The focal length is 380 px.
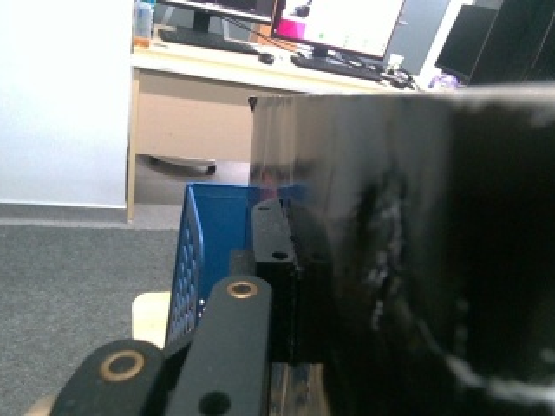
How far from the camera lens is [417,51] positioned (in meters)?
4.017

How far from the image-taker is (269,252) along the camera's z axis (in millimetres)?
88

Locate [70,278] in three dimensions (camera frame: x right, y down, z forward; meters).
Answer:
(-0.733, 0.249, 1.273)

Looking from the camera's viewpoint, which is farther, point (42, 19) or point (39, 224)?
point (39, 224)

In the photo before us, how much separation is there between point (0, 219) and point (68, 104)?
56.7 cm

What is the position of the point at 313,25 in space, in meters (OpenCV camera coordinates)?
(0.165, -0.864, 1.780)

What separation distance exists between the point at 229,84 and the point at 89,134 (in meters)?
0.567

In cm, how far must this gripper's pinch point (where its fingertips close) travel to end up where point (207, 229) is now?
22.8

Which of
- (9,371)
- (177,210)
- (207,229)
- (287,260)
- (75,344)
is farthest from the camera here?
(177,210)

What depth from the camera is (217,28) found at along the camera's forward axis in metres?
1.855

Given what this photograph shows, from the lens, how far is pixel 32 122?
50.45 inches

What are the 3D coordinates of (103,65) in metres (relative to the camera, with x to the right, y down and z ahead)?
(-0.603, -0.495, 1.252)

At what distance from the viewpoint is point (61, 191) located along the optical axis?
1462mm

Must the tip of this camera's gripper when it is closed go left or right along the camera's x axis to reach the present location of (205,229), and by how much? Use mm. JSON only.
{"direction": "left", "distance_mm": 67}

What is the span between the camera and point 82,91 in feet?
4.185

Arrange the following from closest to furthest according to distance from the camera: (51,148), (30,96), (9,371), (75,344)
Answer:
(9,371) < (75,344) < (30,96) < (51,148)

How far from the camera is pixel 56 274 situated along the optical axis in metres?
1.268

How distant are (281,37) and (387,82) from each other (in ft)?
1.785

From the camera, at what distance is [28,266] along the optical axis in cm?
127.0

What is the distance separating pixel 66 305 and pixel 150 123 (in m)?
0.726

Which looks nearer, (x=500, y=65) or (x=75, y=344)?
(x=75, y=344)

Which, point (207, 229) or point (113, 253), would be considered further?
point (113, 253)

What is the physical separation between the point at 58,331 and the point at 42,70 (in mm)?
859

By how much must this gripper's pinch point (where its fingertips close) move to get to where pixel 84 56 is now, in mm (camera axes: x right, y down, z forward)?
(-658, -521, 1107)

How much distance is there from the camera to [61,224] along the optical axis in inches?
58.57

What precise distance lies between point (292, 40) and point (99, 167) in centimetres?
106.5

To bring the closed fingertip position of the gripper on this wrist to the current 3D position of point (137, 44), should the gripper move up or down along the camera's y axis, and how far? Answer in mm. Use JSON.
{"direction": "up", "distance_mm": 596}
